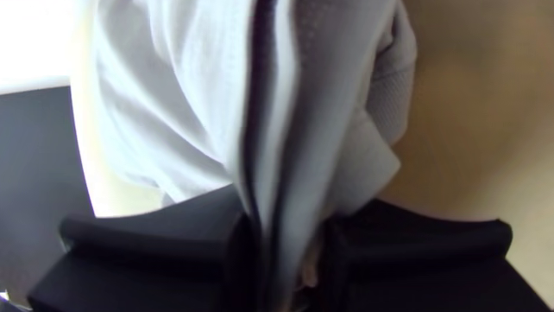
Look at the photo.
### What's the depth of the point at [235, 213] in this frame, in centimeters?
6.8 cm

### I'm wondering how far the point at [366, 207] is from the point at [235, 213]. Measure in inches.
1.3 in

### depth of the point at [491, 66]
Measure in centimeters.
7.1 cm

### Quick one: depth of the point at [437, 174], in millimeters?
94 mm

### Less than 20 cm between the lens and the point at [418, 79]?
yes

